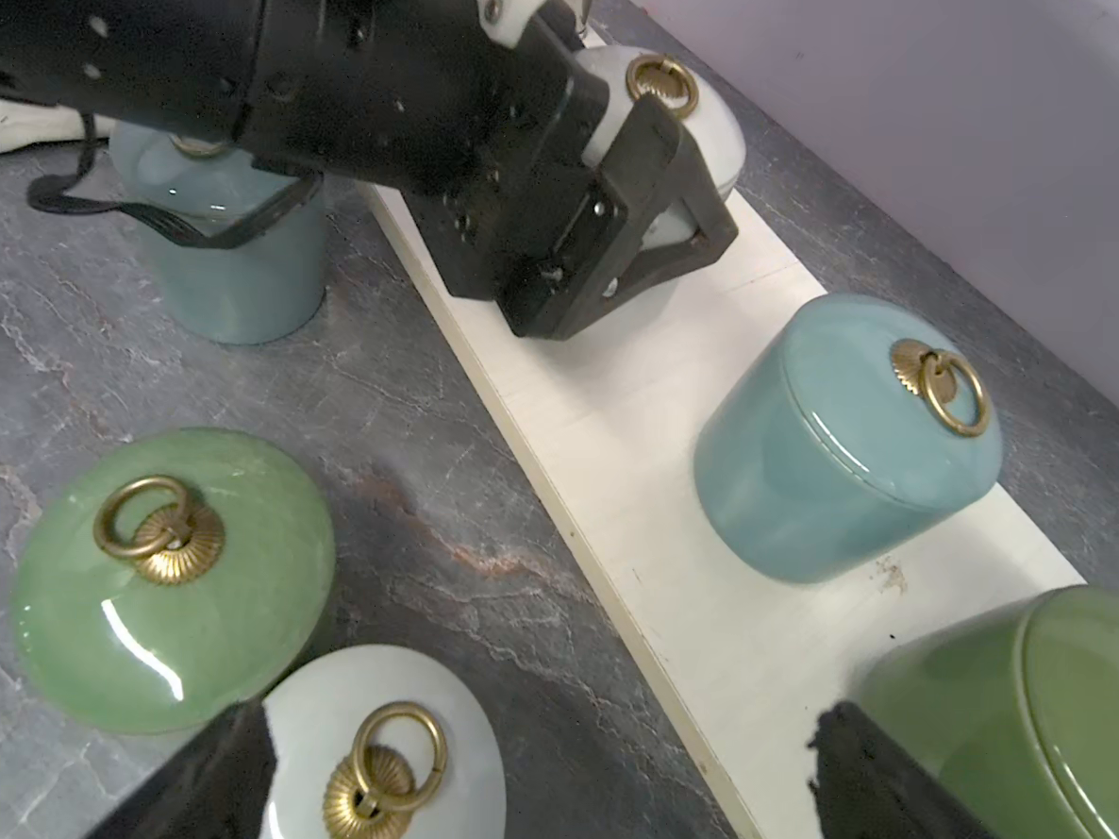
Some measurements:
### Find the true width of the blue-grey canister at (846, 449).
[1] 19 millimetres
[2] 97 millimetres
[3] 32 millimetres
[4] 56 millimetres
2

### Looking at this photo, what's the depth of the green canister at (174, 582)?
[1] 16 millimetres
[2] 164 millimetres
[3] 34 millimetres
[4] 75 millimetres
2

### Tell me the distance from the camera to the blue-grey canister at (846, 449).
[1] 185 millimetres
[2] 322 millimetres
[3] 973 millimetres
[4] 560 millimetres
1

